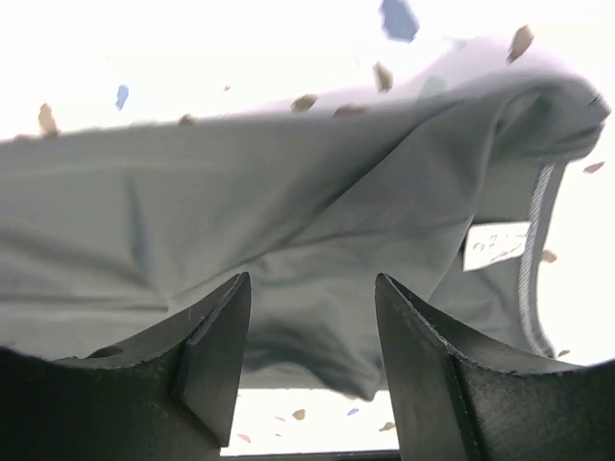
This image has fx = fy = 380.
range to point (220, 69):
17 centimeters
point (211, 430) depth:
9 centimeters
Euclidean point (220, 69)–point (395, 417):
15 centimeters
